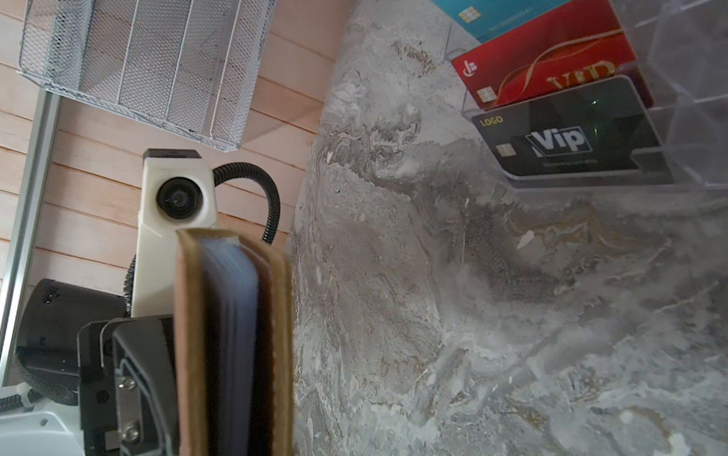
I'd like the distance from the camera to pixel <98, 214>. Give it in inches.
23.7 inches.
What's the depth to pixel <44, 156> in inches?
21.0 inches.
I want to know how far pixel <305, 450> is from the camera. Give it in inches.
16.7 inches.
